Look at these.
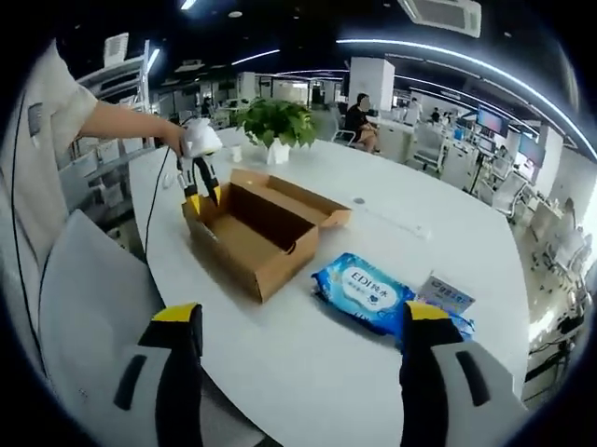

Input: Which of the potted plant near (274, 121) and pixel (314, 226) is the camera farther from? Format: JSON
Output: {"answer": "potted plant near (274, 121)"}
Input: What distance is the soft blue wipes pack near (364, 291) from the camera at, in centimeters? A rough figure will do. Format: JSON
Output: {"answer_cm": 31}
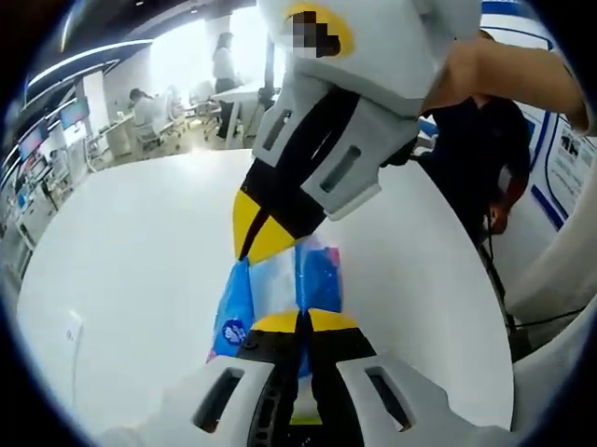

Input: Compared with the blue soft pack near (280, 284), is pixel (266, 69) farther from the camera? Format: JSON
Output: {"answer": true}
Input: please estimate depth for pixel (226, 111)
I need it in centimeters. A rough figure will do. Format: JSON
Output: {"answer_cm": 204}
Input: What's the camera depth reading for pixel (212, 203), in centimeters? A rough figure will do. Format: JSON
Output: {"answer_cm": 28}
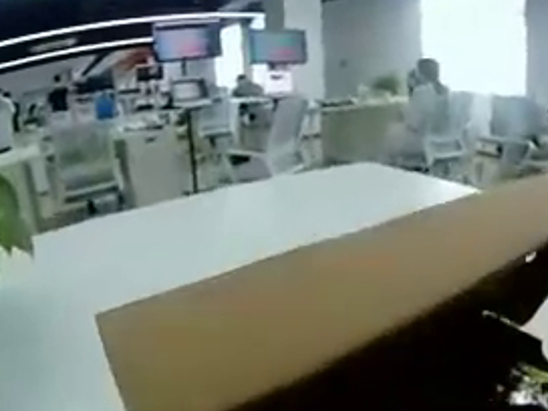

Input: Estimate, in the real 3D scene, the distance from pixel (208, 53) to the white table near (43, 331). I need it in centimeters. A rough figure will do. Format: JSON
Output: {"answer_cm": 317}
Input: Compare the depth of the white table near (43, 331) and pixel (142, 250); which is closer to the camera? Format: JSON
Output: {"answer": "white table near (43, 331)"}
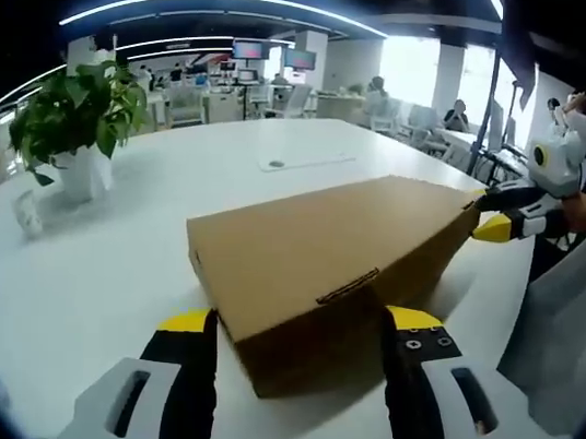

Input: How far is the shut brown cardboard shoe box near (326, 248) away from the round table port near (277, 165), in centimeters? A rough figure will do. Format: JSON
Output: {"answer_cm": 47}
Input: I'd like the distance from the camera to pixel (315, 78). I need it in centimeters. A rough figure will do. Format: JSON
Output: {"answer_cm": 557}
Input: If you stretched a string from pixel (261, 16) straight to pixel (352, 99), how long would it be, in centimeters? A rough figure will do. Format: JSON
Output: {"answer_cm": 316}
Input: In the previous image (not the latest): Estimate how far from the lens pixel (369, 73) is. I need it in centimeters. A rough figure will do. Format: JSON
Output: {"answer_cm": 617}
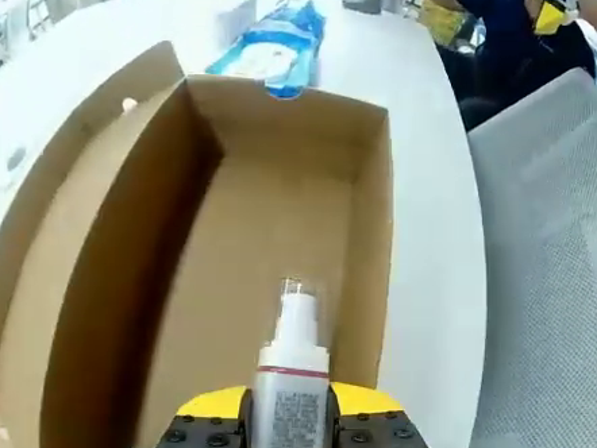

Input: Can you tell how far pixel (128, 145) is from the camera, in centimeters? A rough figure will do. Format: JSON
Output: {"answer_cm": 15}
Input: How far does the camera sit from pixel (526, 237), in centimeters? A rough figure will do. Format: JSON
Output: {"answer_cm": 24}
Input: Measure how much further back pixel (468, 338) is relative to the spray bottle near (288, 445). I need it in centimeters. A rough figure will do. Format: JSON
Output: {"answer_cm": 13}
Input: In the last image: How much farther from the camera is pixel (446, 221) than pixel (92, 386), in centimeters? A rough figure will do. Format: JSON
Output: {"answer_cm": 15}
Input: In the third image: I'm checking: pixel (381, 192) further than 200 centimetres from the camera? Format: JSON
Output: {"answer": false}
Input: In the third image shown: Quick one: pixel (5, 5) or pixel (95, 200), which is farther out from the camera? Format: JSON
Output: {"answer": "pixel (5, 5)"}
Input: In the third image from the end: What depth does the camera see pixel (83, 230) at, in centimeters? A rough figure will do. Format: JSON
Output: {"answer_cm": 93}
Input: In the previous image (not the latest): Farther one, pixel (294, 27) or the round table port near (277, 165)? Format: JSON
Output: {"answer": "pixel (294, 27)"}
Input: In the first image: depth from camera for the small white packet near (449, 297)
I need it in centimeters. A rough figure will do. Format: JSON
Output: {"answer_cm": 27}
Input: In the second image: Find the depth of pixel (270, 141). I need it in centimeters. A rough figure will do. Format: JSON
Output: {"answer_cm": 11}
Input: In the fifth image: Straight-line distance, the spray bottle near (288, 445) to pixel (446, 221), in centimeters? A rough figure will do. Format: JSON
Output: {"answer_cm": 26}
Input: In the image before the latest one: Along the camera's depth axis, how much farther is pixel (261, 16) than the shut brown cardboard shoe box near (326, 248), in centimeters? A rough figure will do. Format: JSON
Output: {"answer_cm": 363}
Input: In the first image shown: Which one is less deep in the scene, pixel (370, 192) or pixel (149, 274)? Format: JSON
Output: {"answer": "pixel (149, 274)"}
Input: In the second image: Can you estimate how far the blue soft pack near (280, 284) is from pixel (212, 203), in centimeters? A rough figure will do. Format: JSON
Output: {"answer_cm": 21}
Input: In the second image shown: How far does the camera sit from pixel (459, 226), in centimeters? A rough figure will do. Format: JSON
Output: {"answer_cm": 26}
